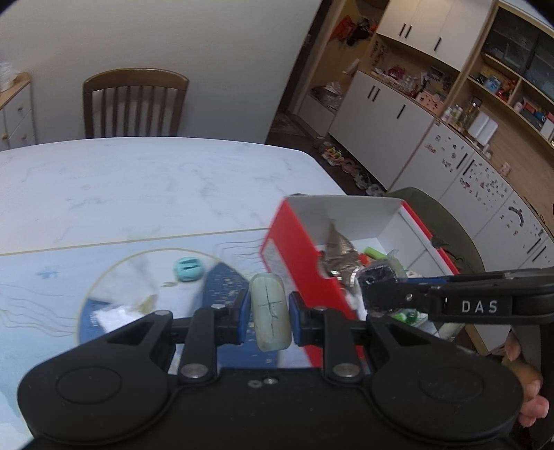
Operator: Find how much deeper the spot at pixel (366,38) is than the marble table located at (139,180) in this image.
Robot: About 66.5 inches further away.
Operator: Judging by depth only, is the spot at pixel (191,145) nearer to the viewer than the spot at pixel (66,211)? (Y/N)
Robot: N
Operator: From the camera, how far is the spot at pixel (330,419)?
Robot: 1.7 inches.
Operator: Based on this photo, what's the distance between the marble table located at (139,180) and the spot at pixel (129,120)?
Robot: About 29.9 inches, straight-line.
Operator: Give an estimate of the distance between the spot at pixel (261,239) and the spot at pixel (330,419).
Robot: Around 14.4 inches.
Operator: Check whether the distance from the camera to the spot at pixel (129,120) is below 22 inches. (Y/N)
Robot: N
Operator: How far is the spot at pixel (261,239) from me, looking through this camera?
Robot: Its depth is about 16.1 inches.
Operator: What is the depth value of the spot at pixel (145,237)?
Robot: Maybe 13.2 inches.
